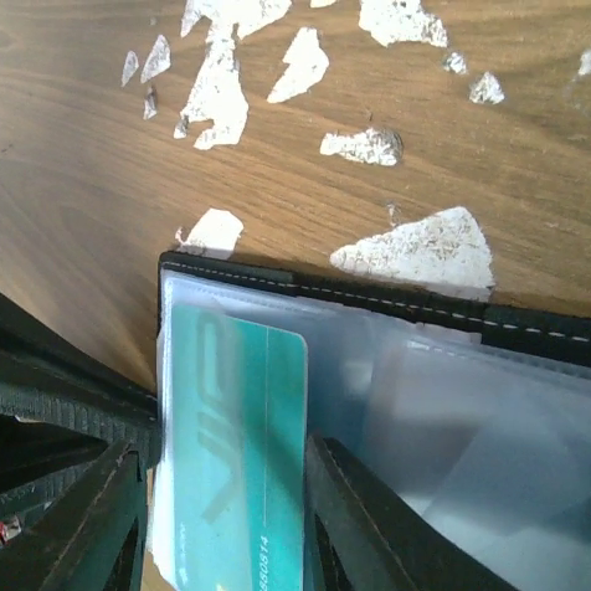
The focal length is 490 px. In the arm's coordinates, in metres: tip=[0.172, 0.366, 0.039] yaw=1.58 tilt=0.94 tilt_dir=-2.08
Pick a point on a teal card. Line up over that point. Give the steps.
Teal card: pixel (237, 371)
Going straight down, the gripper lands at: (285, 447)
Gap right in the picture ≈ -0.015 m
Gap up in the picture ≈ 0.014 m
Picture right, in the arm's axes = (cos(yaw), sin(yaw)) = (cos(1.58), sin(1.58)) = (-0.009, 1.000)
Picture up, in the arm's axes = (-sin(yaw), cos(yaw)) = (-1.000, -0.009)
Move = gap right × picture right + gap up × picture up = -0.015 × (-0.009, 1.000) + 0.014 × (-1.000, -0.009) = (-0.014, -0.015) m
New position = tip + move = (0.172, 0.366) + (-0.014, -0.015) = (0.158, 0.351) m
Length of the move = √((-0.014)² + (-0.015)²) = 0.021 m
Lined up to begin with (within 0.02 m)? 0.021 ≥ 0.02, so no
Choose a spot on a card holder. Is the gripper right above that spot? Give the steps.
Card holder: pixel (468, 404)
Going straight down, the gripper lands at: (285, 447)
Gap right in the picture ≈ 0.035 m
Gap up in the picture ≈ 0.015 m
Picture right, in the arm's axes = (cos(yaw), sin(yaw)) = (cos(1.58), sin(1.58)) = (-0.009, 1.000)
Picture up, in the arm's axes = (-sin(yaw), cos(yaw)) = (-1.000, -0.009)
Move = gap right × picture right + gap up × picture up = 0.035 × (-0.009, 1.000) + 0.015 × (-1.000, -0.009) = (-0.015, 0.035) m
New position = tip + move = (0.172, 0.366) + (-0.015, 0.035) = (0.157, 0.401) m
Length of the move = √((-0.015)² + 0.035²) = 0.038 m
Lined up (within 0.02 m)? 0.038 ≥ 0.02, so no
